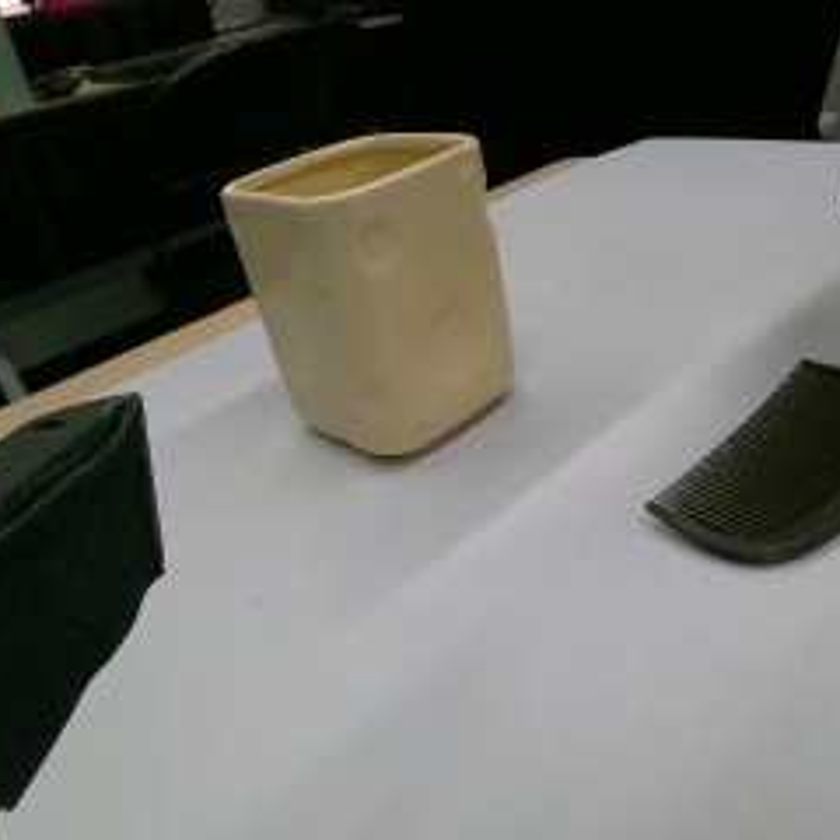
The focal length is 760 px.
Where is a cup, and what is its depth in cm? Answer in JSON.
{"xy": [362, 229], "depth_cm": 25.6}
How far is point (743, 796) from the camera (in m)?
0.171
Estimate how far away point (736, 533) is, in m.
0.236
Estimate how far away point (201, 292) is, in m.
1.524
